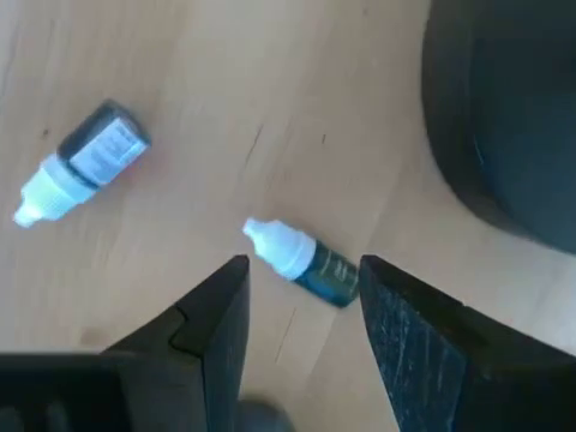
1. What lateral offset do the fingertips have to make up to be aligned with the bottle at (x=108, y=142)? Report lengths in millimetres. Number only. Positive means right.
-56
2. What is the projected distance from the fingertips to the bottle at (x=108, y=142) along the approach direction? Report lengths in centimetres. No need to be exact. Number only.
2
